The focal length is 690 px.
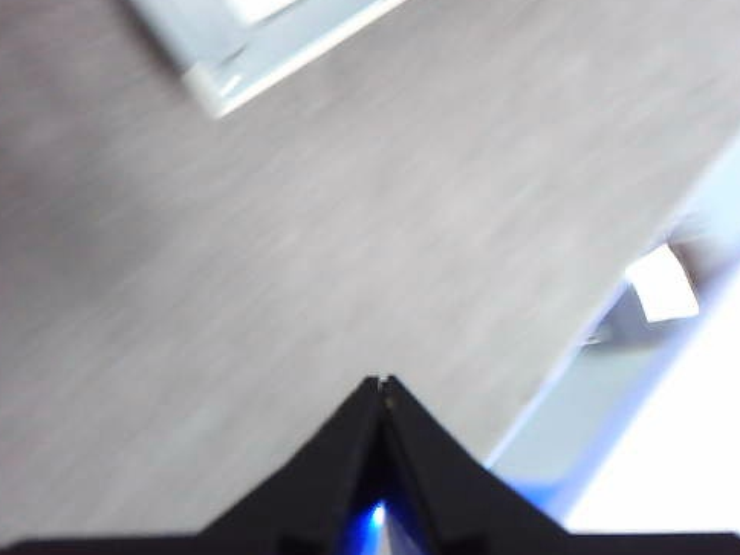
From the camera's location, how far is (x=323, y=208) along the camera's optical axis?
1.039 ft

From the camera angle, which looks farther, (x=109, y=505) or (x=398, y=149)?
(x=398, y=149)

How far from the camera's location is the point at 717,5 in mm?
440

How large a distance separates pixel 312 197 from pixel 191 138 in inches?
2.29

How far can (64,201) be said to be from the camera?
27.4cm

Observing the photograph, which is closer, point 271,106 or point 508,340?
point 271,106

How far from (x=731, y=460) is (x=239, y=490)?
0.293m

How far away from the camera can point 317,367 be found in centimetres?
30.5

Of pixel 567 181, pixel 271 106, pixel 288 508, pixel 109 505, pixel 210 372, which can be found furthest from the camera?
pixel 567 181

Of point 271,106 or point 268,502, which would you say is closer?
point 268,502

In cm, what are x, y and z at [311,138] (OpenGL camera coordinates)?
(-2.7, 6.4, -31.9)

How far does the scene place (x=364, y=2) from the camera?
11.21 inches

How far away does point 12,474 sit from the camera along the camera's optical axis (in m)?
0.254

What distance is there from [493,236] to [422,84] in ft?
0.276

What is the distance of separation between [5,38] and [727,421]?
42.0 cm

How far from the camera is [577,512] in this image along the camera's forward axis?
36.1cm

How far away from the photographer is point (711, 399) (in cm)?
41.0

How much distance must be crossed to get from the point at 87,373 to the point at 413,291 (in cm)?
14.5

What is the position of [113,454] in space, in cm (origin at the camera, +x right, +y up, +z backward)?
(-9.7, -6.7, -26.8)

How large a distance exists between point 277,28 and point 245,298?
0.364 feet

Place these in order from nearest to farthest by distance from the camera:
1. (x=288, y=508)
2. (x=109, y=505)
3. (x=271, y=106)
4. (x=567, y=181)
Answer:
1. (x=288, y=508)
2. (x=109, y=505)
3. (x=271, y=106)
4. (x=567, y=181)

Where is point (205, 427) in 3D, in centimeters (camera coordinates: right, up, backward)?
(-6.6, -6.0, -28.3)

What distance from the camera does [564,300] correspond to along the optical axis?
36.4 cm
